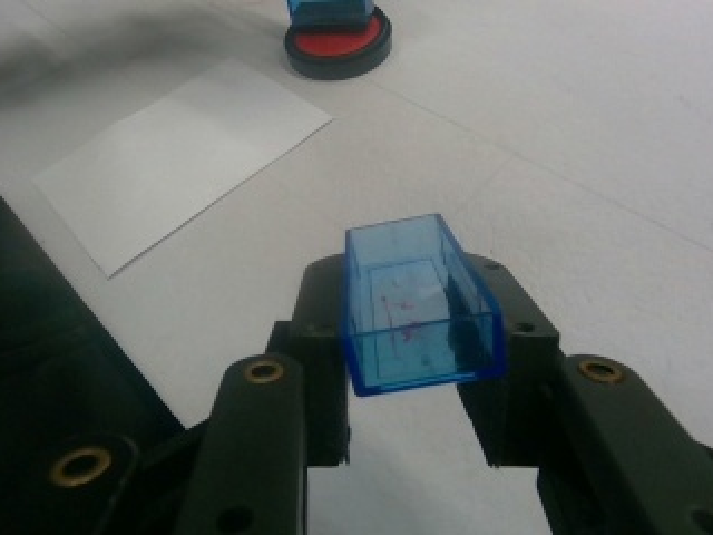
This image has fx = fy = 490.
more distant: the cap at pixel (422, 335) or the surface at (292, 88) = the surface at (292, 88)
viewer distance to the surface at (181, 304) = 22.0 centimetres
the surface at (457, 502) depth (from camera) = 16.3 centimetres
